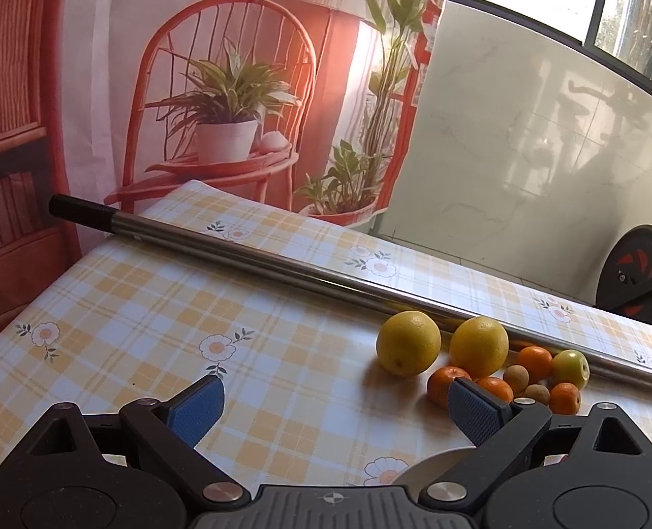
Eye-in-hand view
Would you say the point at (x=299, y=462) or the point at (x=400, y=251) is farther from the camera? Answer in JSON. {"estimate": "point at (x=400, y=251)"}
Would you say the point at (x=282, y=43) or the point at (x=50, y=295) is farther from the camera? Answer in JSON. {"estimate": "point at (x=282, y=43)"}
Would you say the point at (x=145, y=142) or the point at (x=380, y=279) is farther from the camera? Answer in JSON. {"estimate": "point at (x=145, y=142)"}
